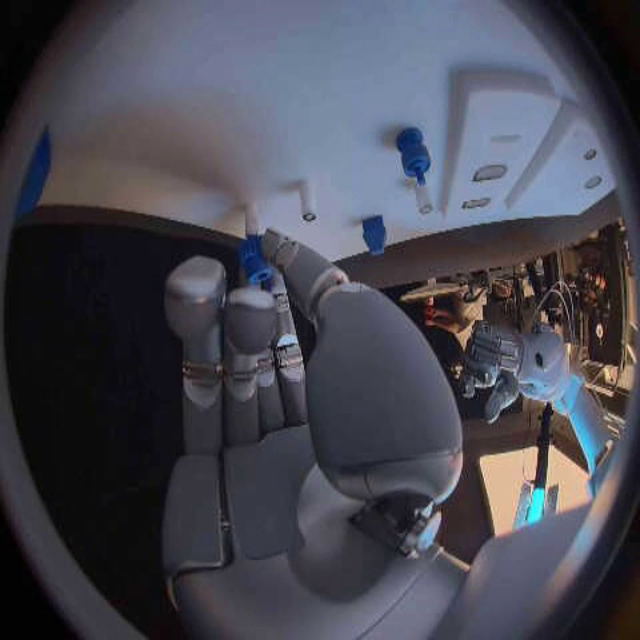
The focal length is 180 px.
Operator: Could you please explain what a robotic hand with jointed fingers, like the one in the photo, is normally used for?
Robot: It is normally used for grasping and handling objects.
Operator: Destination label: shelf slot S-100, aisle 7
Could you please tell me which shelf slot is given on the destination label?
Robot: The shelf slot given is S-100.
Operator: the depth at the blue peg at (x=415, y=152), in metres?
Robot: about 0.061 m
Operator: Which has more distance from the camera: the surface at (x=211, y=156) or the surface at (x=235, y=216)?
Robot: the surface at (x=235, y=216)
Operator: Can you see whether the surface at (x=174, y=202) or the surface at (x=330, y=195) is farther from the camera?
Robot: the surface at (x=330, y=195)
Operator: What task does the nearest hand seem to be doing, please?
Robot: Handling a small plastic part
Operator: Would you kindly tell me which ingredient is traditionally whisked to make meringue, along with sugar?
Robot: Egg whites
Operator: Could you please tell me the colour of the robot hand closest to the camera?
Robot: Grey
